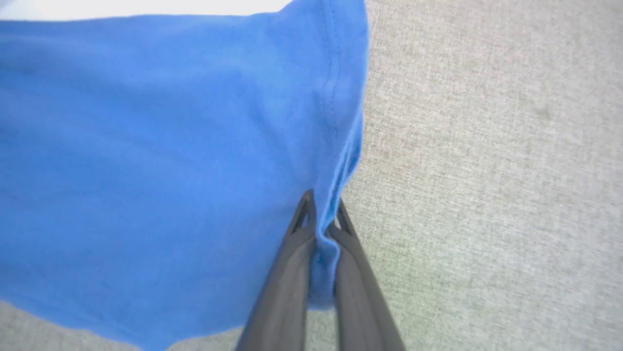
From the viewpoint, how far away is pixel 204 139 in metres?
0.113

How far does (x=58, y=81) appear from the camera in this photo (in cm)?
11.6

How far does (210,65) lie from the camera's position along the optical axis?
113 millimetres

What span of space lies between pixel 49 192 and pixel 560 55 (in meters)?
0.274

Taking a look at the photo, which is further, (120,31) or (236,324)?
(120,31)

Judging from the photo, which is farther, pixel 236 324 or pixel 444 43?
pixel 444 43

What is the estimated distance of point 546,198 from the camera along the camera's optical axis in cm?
11.1

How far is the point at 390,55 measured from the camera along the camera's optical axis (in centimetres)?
12.3

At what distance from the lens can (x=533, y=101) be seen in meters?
0.119

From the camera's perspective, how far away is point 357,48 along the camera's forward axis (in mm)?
108

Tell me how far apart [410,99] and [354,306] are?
99mm

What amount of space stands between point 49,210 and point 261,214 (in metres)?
0.106

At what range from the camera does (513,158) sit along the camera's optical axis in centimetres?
11.4

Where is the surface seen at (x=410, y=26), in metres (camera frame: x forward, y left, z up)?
(0.127, -0.053, 0.079)

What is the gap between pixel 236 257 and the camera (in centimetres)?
10.7

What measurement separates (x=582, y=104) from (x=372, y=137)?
114 mm

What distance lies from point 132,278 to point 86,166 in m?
0.058

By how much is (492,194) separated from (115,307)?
0.596 feet

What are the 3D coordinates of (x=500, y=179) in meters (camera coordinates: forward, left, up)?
(0.112, -0.089, -0.003)

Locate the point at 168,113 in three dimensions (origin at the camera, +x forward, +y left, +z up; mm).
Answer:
(113, 67, 29)
